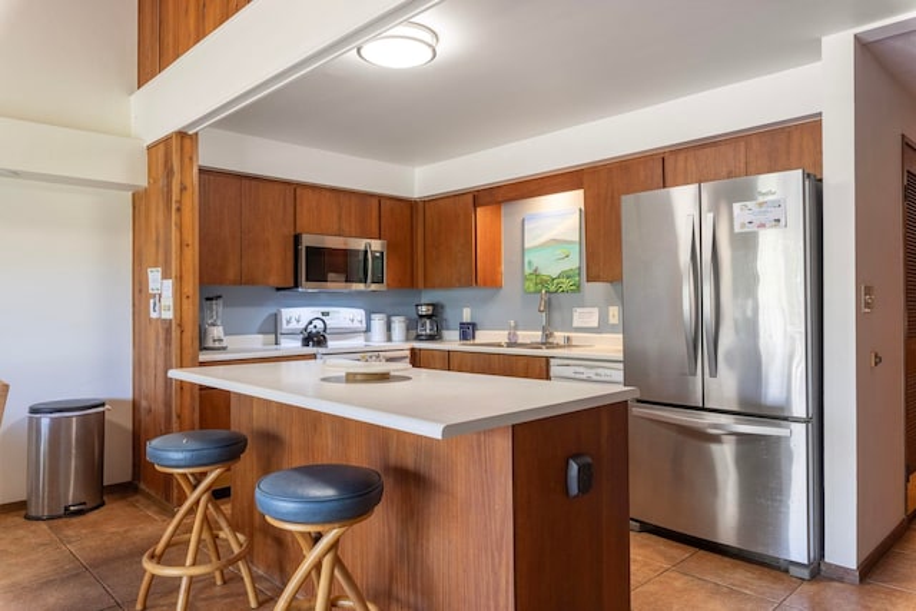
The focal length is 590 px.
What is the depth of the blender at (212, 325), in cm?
410.0
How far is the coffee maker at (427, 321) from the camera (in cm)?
527.3
